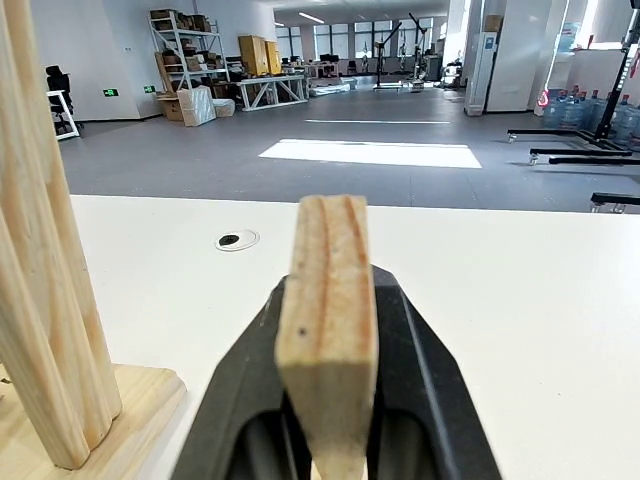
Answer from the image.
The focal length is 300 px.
Find a short pale wooden spare crossbar and give the pixel.
=> (327,291)
Distance of the point at (11,247) from the lens? Report lengths in centimeters.
=> 10.9 centimeters
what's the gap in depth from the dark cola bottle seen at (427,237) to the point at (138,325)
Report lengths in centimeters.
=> dark cola bottle not found
How long would a straight line from the point at (366,277) to the point at (194,324) be? Report lengths in centimeters.
=> 27.3 centimeters
